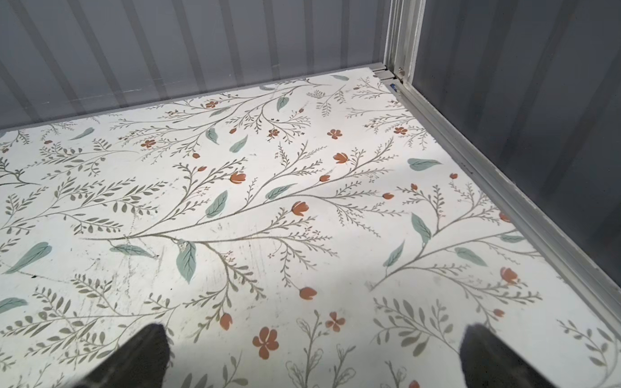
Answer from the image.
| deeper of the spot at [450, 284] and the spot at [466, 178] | the spot at [466, 178] |
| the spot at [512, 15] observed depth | 0.282 m |
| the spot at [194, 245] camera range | 0.252 m |
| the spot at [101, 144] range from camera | 0.349 m |
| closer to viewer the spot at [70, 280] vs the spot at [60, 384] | the spot at [60, 384] |
